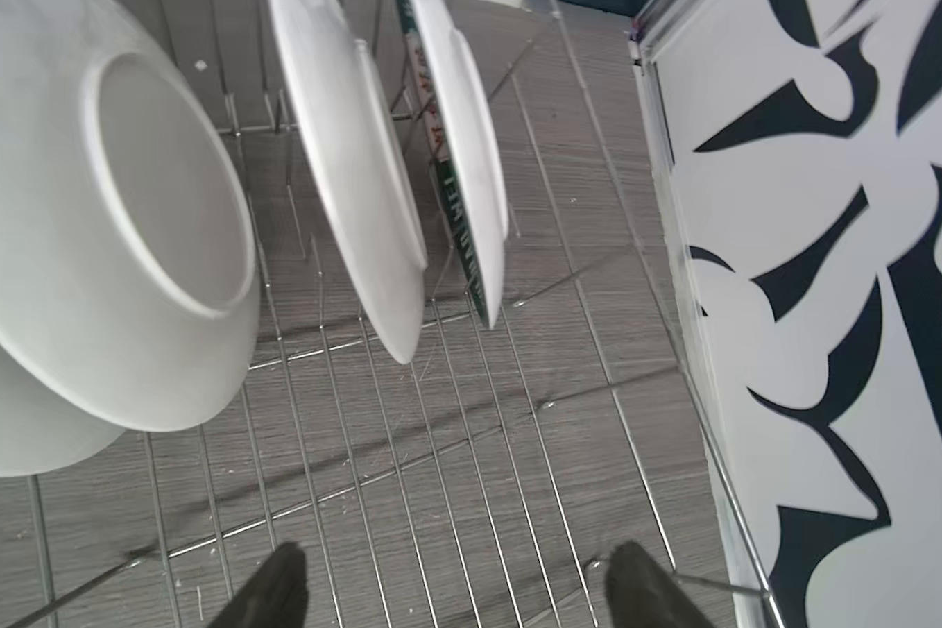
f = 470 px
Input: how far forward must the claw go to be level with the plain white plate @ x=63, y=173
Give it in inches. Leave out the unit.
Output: 3.6
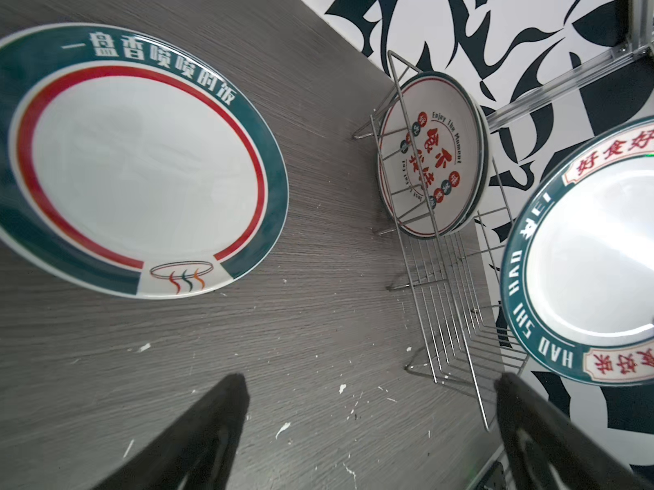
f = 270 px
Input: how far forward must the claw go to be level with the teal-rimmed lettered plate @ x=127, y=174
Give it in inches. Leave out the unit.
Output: 5.7
